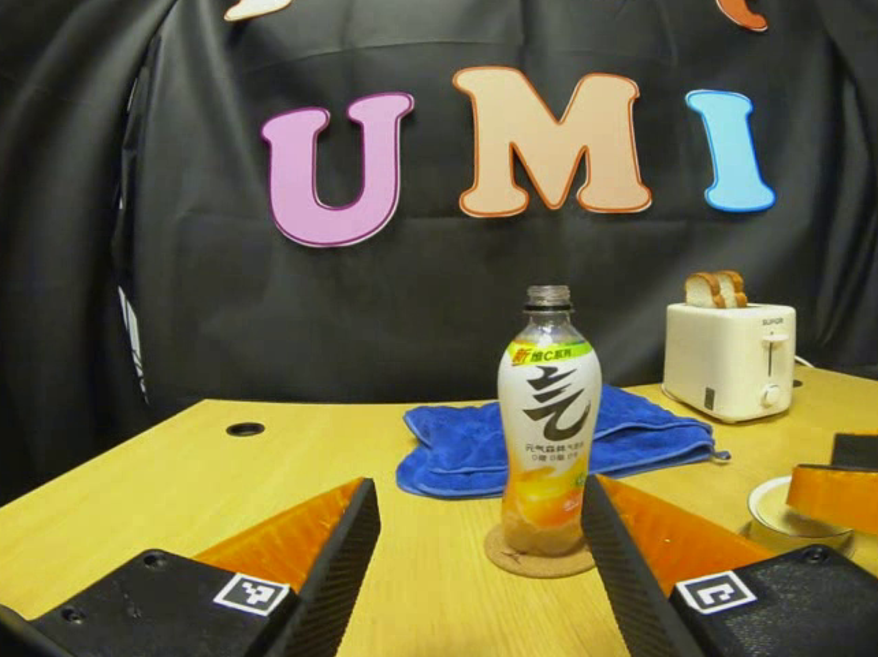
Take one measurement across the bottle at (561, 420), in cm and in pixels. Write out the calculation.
Physical span ≈ 5.5 cm
Edges: (502, 420), (595, 420)
Apparent span = 595 - 502 = 93 px
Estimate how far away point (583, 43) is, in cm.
71.5
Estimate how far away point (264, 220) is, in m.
0.677
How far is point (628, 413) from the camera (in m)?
0.462
